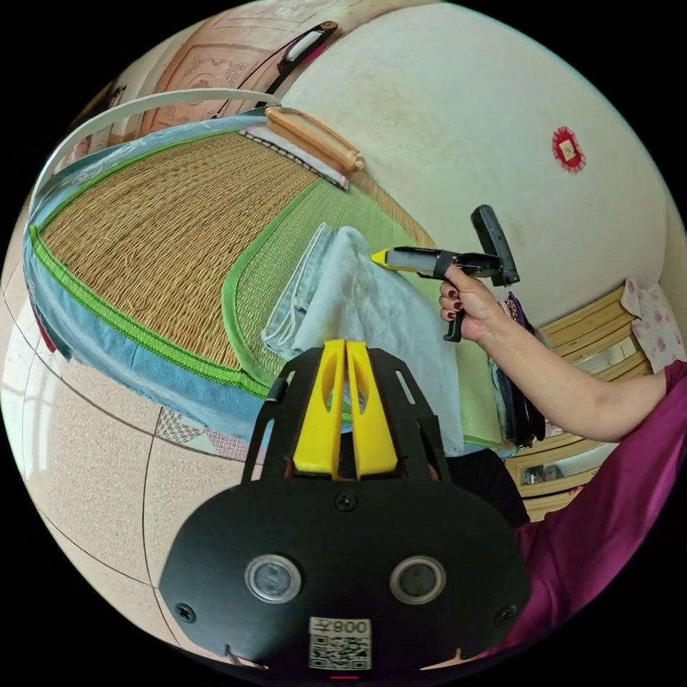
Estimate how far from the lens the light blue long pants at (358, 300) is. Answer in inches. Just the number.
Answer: 16.5
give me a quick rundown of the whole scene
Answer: Fisheye view of a bedroom, with a bed covered in woven mats and a light blue piece of fabric lying on top. A person in a purple top is holding a black and yellow gripper over the bed, and another gripper with yellow jaws is in the foreground. There's a pale wall with a red decoration, wooden furniture on the right and a tiled floor on the left.
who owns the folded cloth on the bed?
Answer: can't tell from a photo
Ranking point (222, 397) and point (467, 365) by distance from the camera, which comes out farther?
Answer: point (467, 365)
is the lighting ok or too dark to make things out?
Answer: fine, bright enough
